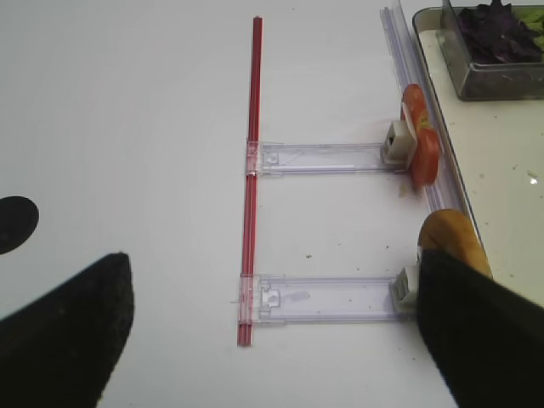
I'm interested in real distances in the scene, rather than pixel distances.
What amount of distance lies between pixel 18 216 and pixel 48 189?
33mm

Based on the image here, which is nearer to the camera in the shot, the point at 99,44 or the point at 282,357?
the point at 282,357

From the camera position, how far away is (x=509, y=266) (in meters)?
0.330

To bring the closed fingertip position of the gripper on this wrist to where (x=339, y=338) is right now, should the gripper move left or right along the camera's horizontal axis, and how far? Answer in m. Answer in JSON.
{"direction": "right", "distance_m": 0.047}

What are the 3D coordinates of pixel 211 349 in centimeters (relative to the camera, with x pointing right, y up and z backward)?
(-4.4, -11.8, -29.9)

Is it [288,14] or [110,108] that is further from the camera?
[288,14]

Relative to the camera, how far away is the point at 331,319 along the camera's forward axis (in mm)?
311

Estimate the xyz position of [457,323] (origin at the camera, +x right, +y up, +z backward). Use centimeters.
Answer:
(3.7, -2.8, -8.5)

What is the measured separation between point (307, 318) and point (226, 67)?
0.931ft

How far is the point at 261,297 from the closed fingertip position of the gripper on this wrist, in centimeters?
20.5

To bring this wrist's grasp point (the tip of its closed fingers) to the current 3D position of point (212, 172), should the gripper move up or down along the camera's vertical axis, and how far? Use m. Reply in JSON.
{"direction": "up", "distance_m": 0.039}

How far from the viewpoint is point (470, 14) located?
44.2 centimetres

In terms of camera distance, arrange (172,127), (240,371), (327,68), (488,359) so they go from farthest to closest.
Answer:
(327,68), (172,127), (240,371), (488,359)

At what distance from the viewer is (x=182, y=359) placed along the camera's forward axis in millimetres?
295

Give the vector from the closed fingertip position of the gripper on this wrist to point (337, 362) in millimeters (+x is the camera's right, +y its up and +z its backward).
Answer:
(44, -97, -172)

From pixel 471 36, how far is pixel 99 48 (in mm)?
402

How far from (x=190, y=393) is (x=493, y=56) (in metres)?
0.404

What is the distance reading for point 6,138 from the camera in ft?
1.345

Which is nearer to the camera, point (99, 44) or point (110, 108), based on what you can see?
point (110, 108)

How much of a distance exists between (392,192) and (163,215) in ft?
0.660

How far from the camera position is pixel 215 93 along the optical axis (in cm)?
43.9

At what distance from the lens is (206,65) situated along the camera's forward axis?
461mm

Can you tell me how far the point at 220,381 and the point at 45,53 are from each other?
16.04 inches

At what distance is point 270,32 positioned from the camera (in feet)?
1.612

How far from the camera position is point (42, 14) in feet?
1.684

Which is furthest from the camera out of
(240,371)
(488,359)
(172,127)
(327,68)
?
(327,68)

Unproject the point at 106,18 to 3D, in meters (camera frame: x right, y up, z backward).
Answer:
(-0.201, 0.202, -0.508)
